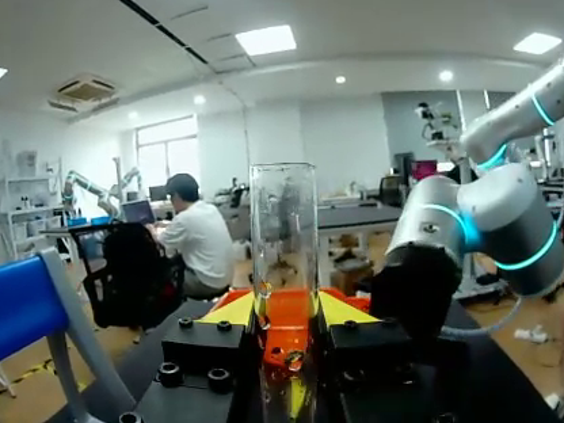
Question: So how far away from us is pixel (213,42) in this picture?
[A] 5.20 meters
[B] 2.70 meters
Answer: [B]

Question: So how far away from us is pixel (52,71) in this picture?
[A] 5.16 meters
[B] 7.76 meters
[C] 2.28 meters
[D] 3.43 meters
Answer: [C]

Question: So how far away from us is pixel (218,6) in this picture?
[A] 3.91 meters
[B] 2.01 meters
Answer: [B]

